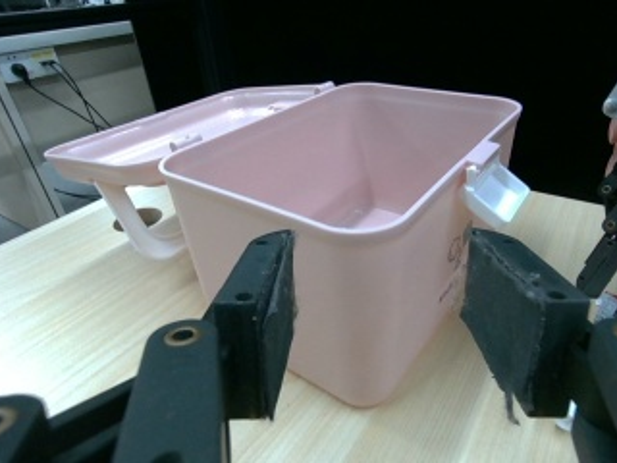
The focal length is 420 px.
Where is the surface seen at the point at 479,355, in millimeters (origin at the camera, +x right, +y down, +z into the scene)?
(113, 82, 266)

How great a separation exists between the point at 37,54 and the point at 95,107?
0.214m

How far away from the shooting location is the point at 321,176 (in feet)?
1.250

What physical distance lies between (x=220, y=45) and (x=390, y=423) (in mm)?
1368

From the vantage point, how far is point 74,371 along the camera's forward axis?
29.2 centimetres

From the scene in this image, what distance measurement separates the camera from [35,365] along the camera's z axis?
30.0 cm

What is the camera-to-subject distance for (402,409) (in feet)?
0.786

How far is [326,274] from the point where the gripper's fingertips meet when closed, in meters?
0.079

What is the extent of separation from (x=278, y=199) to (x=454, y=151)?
0.153 m

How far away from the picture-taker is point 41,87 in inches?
55.96

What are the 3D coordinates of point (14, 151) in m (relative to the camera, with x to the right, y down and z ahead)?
(-0.940, -0.258, 1.429)

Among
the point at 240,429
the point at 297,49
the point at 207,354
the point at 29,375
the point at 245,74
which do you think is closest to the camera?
the point at 207,354

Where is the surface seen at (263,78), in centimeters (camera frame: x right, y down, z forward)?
(-14.7, -50.9, 140.5)

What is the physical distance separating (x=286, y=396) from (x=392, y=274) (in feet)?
0.384

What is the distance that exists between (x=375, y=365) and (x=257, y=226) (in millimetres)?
96

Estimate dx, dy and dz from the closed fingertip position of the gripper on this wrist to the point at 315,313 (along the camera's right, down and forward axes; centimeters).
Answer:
(-1.6, 3.4, 10.0)

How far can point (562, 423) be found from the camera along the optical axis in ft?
0.720

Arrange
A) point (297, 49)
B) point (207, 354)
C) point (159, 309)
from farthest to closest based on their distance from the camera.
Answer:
point (297, 49) → point (159, 309) → point (207, 354)

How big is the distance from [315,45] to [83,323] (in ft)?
3.532

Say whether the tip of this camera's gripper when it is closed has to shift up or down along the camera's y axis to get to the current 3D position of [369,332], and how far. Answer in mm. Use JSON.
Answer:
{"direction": "down", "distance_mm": 43}

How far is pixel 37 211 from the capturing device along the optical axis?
1.561m

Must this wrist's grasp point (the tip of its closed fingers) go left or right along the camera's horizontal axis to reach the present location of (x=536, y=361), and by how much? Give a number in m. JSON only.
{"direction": "right", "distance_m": 0.020}

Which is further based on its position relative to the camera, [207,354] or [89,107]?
[89,107]

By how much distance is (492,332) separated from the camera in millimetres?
85

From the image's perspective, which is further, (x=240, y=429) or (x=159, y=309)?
(x=159, y=309)

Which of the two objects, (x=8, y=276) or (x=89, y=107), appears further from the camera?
(x=89, y=107)

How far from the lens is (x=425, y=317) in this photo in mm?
248
